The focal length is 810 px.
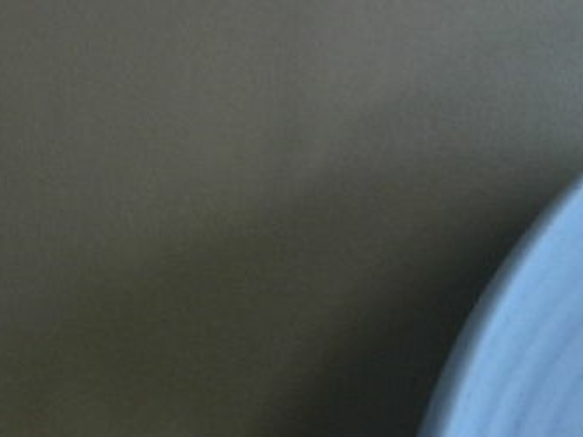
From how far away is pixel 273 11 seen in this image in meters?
0.173

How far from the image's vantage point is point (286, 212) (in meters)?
0.175

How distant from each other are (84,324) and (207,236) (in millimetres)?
30

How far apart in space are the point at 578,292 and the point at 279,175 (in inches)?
2.86

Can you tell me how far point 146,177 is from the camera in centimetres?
16.7

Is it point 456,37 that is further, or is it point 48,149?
point 456,37

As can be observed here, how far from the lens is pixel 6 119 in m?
0.161

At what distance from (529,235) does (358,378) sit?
49 mm

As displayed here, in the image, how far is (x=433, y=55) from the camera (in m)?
0.182

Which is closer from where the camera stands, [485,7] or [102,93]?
[102,93]

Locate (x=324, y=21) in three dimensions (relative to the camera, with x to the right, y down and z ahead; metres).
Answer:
(0.007, -0.043, 0.176)

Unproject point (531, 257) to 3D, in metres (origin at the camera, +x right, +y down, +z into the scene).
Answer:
(0.051, 0.008, 0.171)

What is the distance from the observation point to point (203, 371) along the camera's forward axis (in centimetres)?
17.1

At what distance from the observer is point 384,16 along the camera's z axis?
179mm

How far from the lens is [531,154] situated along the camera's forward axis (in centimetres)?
18.9

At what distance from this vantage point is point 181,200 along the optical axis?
0.169m

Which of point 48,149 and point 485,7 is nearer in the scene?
point 48,149

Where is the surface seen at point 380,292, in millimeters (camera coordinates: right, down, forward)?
(20, 17, 180)

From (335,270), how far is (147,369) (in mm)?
44

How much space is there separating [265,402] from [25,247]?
59 millimetres

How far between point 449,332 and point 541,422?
0.029 m
